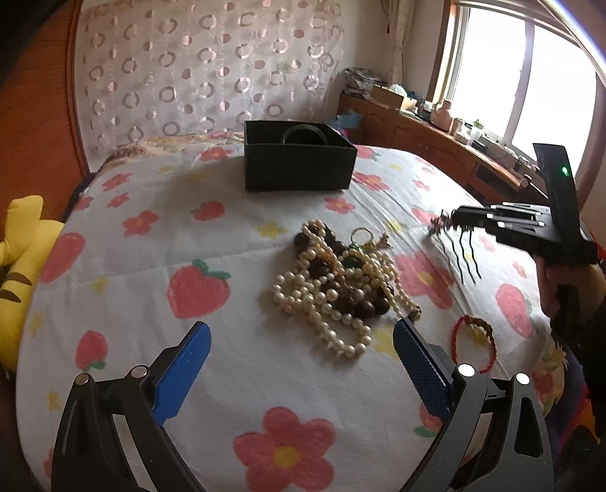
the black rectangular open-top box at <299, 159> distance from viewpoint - 24.0 centimetres
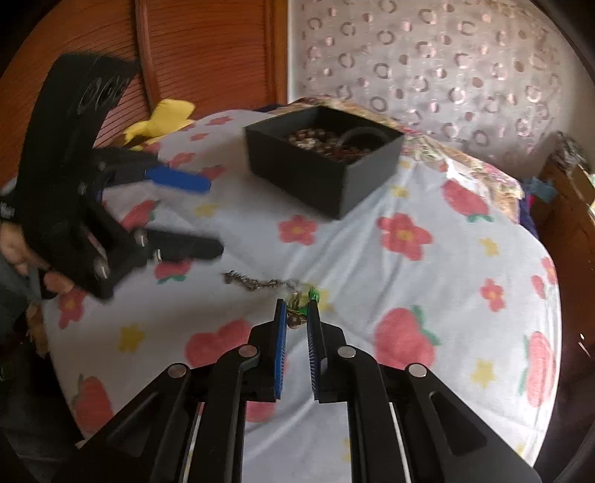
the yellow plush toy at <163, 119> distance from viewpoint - 51.7 centimetres
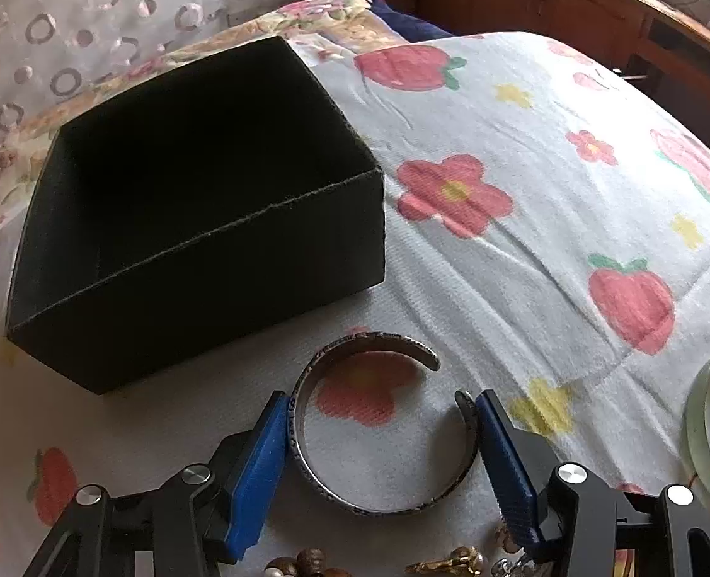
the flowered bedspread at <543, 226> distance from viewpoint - 16.3 centimetres
